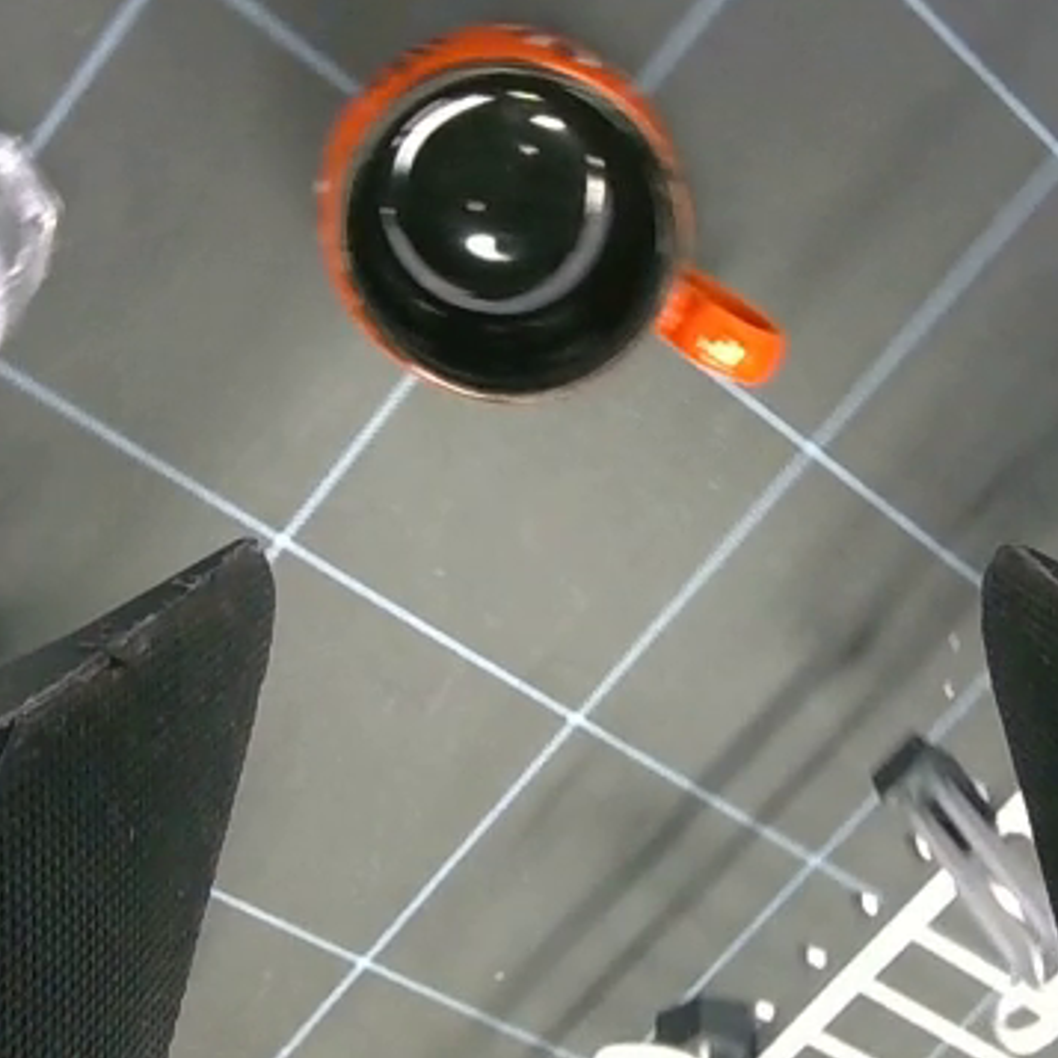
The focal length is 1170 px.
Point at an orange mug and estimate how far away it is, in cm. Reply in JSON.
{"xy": [508, 214], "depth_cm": 28.5}
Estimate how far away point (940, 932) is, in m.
0.41
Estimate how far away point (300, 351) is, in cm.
30.1
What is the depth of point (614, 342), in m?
0.26
